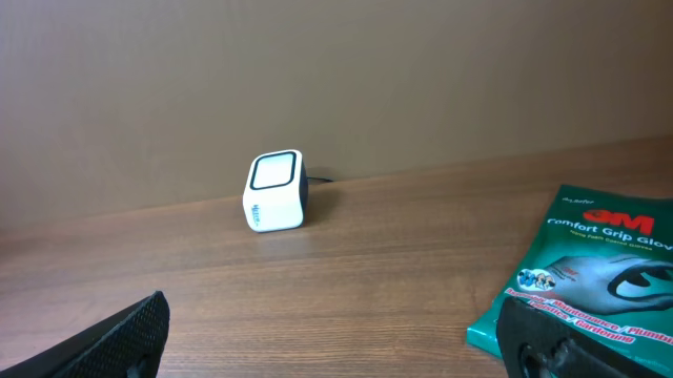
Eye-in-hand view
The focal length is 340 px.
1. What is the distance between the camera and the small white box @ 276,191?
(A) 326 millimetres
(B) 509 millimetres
B
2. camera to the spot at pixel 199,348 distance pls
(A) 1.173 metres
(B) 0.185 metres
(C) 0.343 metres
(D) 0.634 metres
C
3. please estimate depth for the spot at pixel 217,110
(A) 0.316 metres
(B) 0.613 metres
B
